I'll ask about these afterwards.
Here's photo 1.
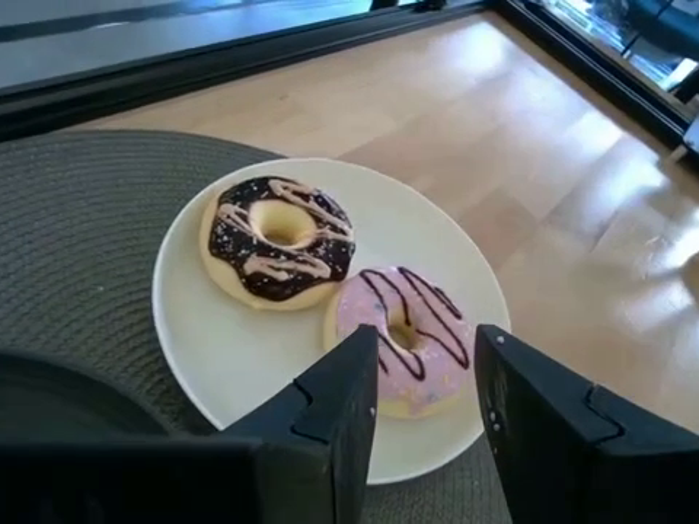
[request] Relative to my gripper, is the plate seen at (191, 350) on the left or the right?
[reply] Left
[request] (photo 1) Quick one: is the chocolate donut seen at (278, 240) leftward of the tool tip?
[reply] Yes
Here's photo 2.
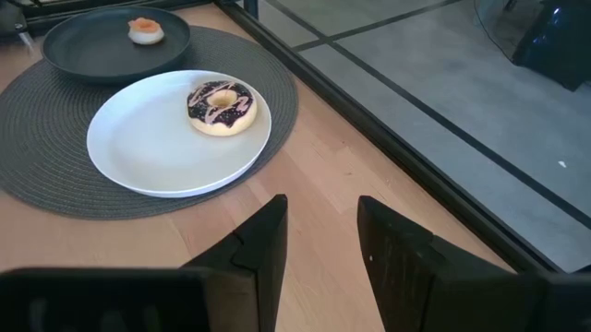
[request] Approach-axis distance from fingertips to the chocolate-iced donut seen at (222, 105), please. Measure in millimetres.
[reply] 259 mm
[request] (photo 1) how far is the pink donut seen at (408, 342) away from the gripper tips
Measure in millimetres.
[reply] 136 mm
